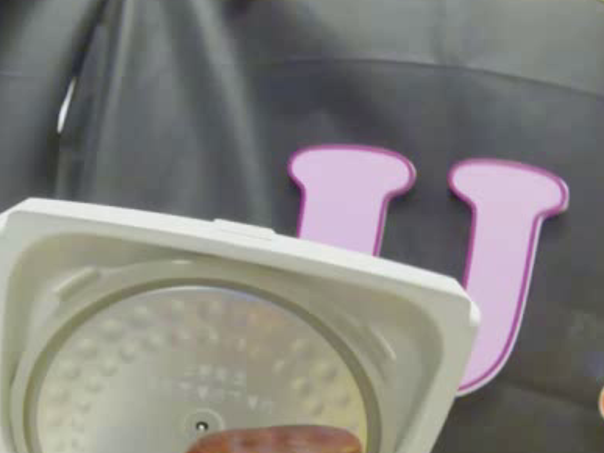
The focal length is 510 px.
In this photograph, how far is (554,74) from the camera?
0.556 meters

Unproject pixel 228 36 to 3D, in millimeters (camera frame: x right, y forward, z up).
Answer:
(-90, 697, 326)

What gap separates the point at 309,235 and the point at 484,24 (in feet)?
1.361

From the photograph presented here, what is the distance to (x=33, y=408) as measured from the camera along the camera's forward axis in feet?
0.683

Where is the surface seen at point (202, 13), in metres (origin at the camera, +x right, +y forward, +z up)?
(-0.128, 0.699, 0.379)

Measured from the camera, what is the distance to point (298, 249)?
214mm

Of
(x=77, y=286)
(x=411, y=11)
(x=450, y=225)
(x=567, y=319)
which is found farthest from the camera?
(x=411, y=11)

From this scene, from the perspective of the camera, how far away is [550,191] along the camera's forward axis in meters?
0.529

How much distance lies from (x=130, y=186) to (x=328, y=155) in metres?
0.250

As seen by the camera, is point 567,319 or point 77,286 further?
point 567,319

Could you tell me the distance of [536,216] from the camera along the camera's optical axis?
529 mm

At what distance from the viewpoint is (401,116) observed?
60.6 centimetres

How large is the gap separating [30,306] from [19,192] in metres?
0.414

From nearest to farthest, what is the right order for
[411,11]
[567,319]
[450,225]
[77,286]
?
1. [77,286]
2. [567,319]
3. [450,225]
4. [411,11]

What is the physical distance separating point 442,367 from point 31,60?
0.614m

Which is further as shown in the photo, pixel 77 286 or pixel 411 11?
pixel 411 11

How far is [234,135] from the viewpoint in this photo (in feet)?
2.155

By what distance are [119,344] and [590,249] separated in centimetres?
50.6

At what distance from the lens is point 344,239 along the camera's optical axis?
60.4 centimetres

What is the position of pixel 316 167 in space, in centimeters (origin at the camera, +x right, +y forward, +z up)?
(1.9, 63.0, 8.4)

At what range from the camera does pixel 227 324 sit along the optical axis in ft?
0.699

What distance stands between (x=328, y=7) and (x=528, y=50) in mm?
278

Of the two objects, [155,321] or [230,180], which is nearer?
[155,321]
